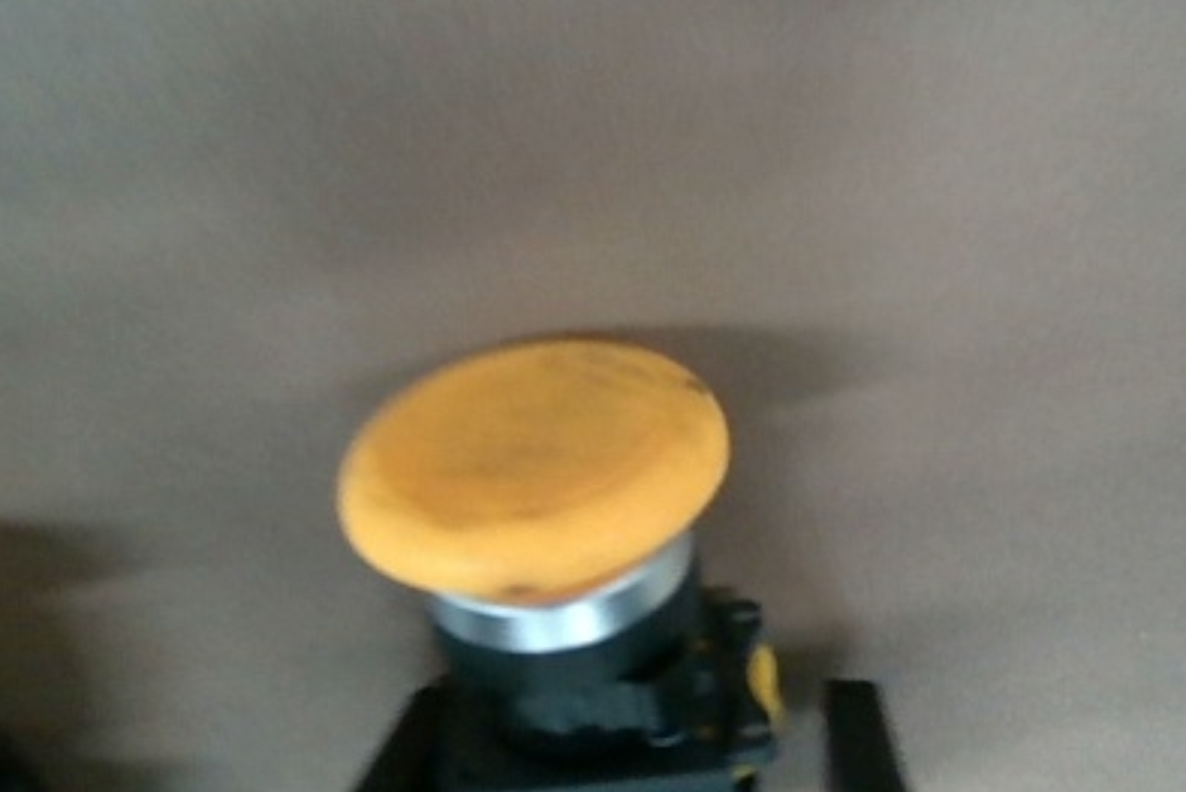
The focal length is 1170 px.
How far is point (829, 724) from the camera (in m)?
0.147
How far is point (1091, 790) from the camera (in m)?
0.168
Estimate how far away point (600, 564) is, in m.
0.109
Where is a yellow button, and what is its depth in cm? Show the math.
Position in the image: (537, 471)
Edges: (341, 472), (723, 472)
Size in the image = 723 − 341 = 382 px
Physical size ≈ 3.8 cm
Distance = focal length × physical size / size in the image = 1170 × 3.8 / 382 = 11.6 cm
